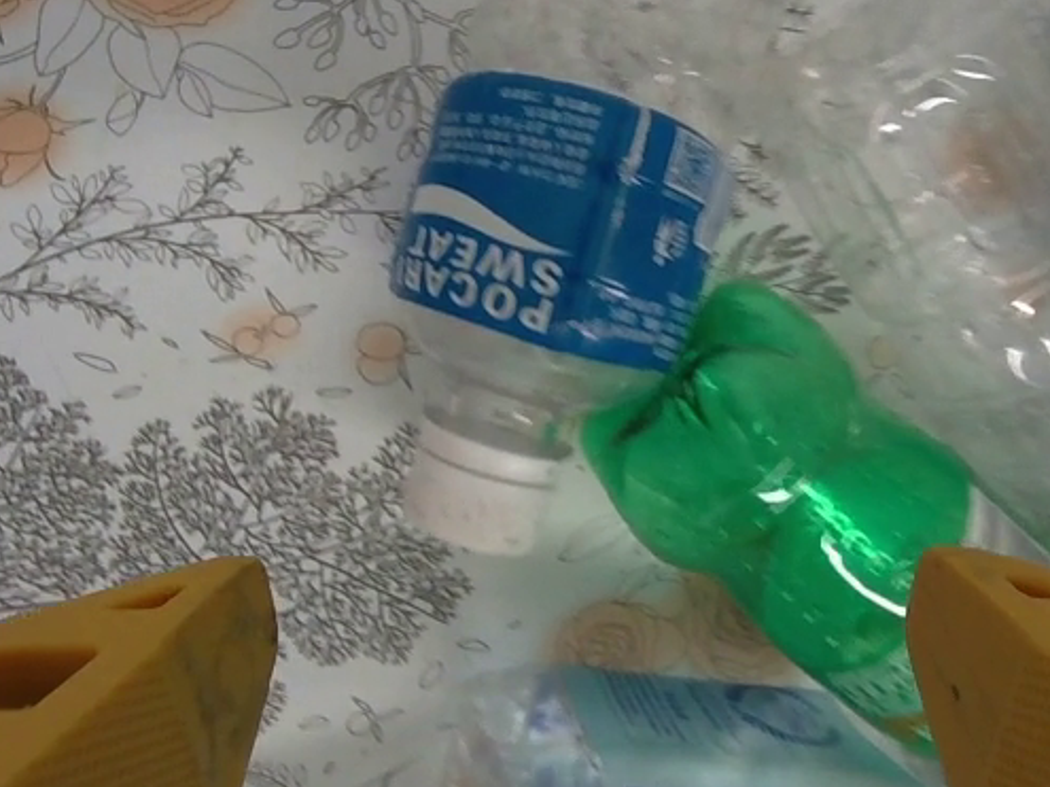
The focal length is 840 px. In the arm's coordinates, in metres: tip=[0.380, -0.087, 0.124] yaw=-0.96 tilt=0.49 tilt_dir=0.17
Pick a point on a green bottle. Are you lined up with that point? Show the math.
Green bottle: pixel (798, 497)
Where the gripper would land: (511, 465)
Gap right in the image ≈ 0.057 m
Gap up in the image ≈ -0.009 m
Image right, in the arm's axes = (cos(yaw), sin(yaw)) = (cos(-0.96), sin(-0.96)) = (0.574, -0.819)
Image up, in the arm's axes = (-sin(yaw), cos(yaw)) = (0.819, 0.574)
Move = gap right · image right + gap up · image up = 0.057 · (0.574, -0.819) + (-0.009) · (0.819, 0.574) = (0.025, -0.052) m
New position = tip + move = (0.380, -0.087) + (0.025, -0.052) = (0.405, -0.139) m
Distance to move = √(0.025² + (-0.052)²) = 0.058 m
Lined up (within 0.02 m)? 0.058 ≥ 0.02, so no
